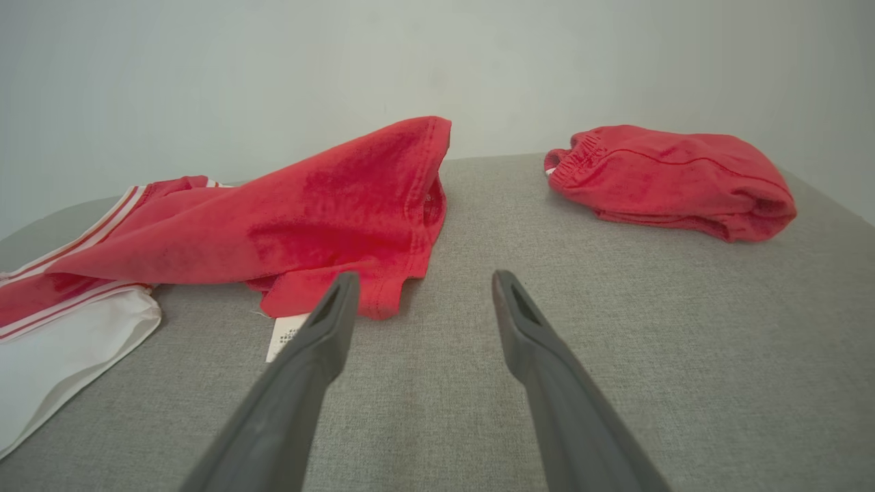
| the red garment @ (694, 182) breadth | 71 mm |
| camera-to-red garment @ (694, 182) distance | 223 mm |
